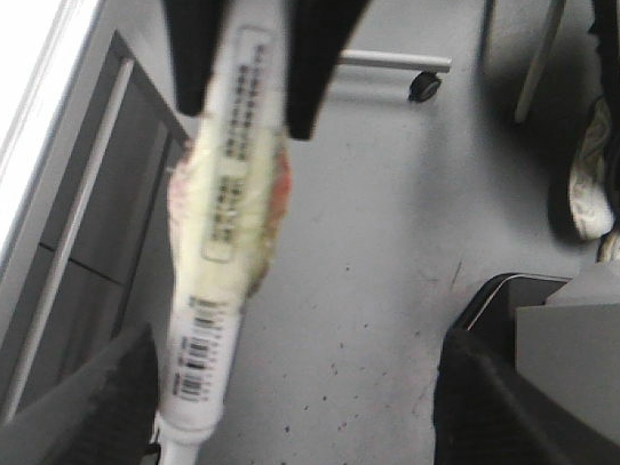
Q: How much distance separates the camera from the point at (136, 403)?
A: 9.9 cm
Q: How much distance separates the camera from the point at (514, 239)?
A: 108.6 cm
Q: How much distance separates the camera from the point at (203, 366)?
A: 9.0 cm
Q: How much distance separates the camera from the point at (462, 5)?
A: 125.7 cm
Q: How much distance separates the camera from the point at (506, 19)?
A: 123.6 cm
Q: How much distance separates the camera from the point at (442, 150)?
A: 115.6 cm
